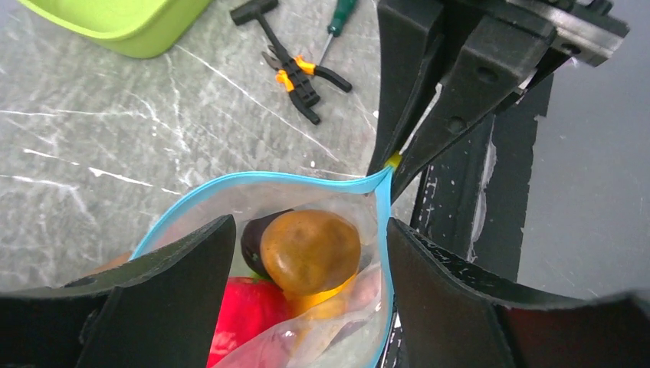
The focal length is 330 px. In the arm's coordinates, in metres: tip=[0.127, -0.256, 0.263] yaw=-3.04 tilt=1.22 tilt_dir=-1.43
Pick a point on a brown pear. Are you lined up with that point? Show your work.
Brown pear: at (310, 248)
Spot straight below the gripper: (324, 248)
Error right in the image ≈ -0.009 m
Error up in the image ≈ 0.000 m
Image right, in the arm's axes = (cos(yaw), sin(yaw)) = (cos(-3.04), sin(-3.04)) = (-0.995, -0.101)
Image up, in the arm's axes = (-sin(yaw), cos(yaw)) = (0.101, -0.995)
Move = error right × image right + error up × image up = -0.009 × (-0.995, -0.101) + 0.000 × (0.101, -0.995) = (0.009, 0.001) m
Goal = tip + move = (0.127, -0.256) + (0.009, 0.001) = (0.136, -0.255) m
Length of the move = √(0.009² + 0.001²) = 0.009 m
Lined up (within 0.02 m)? 0.009 < 0.02, so yes
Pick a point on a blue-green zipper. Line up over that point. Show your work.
Blue-green zipper: at (261, 179)
Spot straight below the gripper: (324, 248)
Error right in the image ≈ -0.030 m
Error up in the image ≈ 0.030 m
Image right, in the arm's axes = (cos(yaw), sin(yaw)) = (cos(-3.04), sin(-3.04)) = (-0.995, -0.101)
Image up, in the arm's axes = (-sin(yaw), cos(yaw)) = (0.101, -0.995)
Move = error right × image right + error up × image up = -0.030 × (-0.995, -0.101) + 0.030 × (0.101, -0.995) = (0.033, -0.027) m
Goal = tip + move = (0.127, -0.256) + (0.033, -0.027) = (0.160, -0.283) m
Length of the move = √(0.033² + (-0.027)²) = 0.043 m
Lined up already (within 0.02 m)? 0.043 ≥ 0.02, so no
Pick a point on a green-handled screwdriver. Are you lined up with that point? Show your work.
Green-handled screwdriver: at (338, 18)
Spot straight below the gripper: (324, 248)
Error right in the image ≈ 0.002 m
Error up in the image ≈ 0.338 m
Image right, in the arm's axes = (cos(yaw), sin(yaw)) = (cos(-3.04), sin(-3.04)) = (-0.995, -0.101)
Image up, in the arm's axes = (-sin(yaw), cos(yaw)) = (0.101, -0.995)
Move = error right × image right + error up × image up = 0.002 × (-0.995, -0.101) + 0.338 × (0.101, -0.995) = (0.032, -0.337) m
Goal = tip + move = (0.127, -0.256) + (0.032, -0.337) = (0.159, -0.593) m
Length of the move = √(0.032² + (-0.337)²) = 0.339 m
Lined up (within 0.02 m)? 0.339 ≥ 0.02, so no
